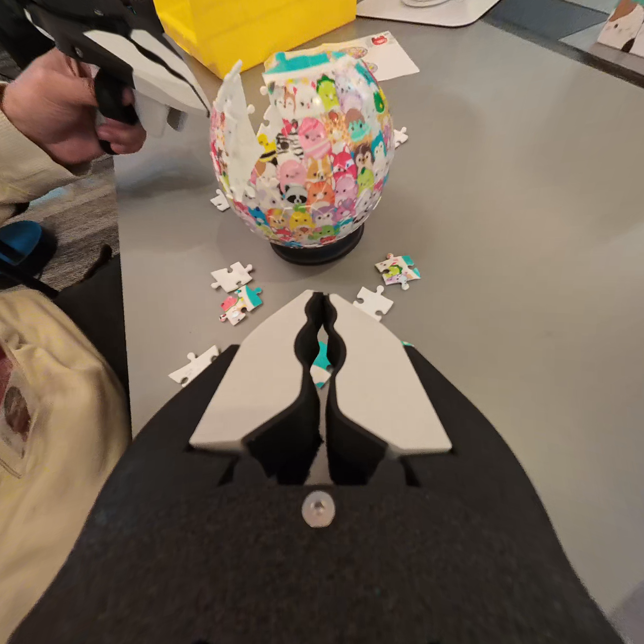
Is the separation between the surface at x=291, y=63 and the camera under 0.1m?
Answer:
no
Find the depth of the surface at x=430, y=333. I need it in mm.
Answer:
~198mm
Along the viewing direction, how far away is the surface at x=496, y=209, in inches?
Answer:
~9.5in
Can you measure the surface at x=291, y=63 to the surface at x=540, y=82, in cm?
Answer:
~36.2cm
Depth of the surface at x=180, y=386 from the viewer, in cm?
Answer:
~20.5cm
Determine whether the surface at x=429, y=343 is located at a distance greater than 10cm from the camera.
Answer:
yes
